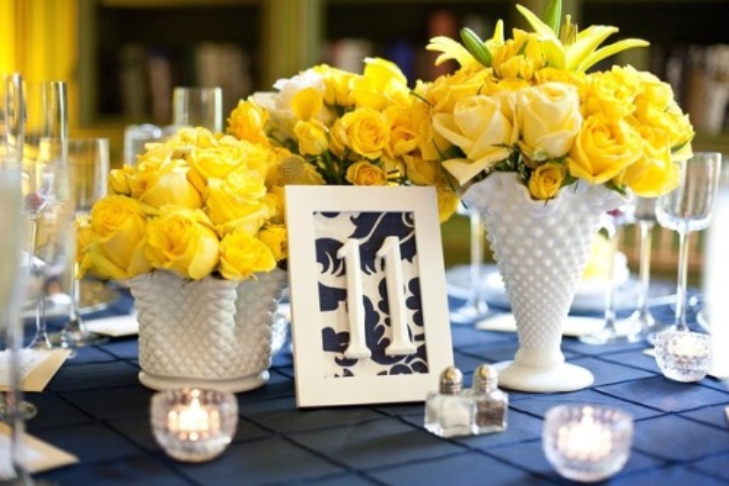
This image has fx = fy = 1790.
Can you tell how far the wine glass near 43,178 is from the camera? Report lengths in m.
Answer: The depth is 1.746m.
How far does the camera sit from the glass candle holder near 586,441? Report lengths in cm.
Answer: It's 137.3cm away.
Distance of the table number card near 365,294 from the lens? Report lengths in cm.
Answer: Estimated at 161.6cm.
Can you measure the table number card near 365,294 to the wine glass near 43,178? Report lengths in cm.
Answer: ~35.7cm
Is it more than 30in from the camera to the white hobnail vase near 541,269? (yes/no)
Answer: Yes.
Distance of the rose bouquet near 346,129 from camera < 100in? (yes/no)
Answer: Yes.
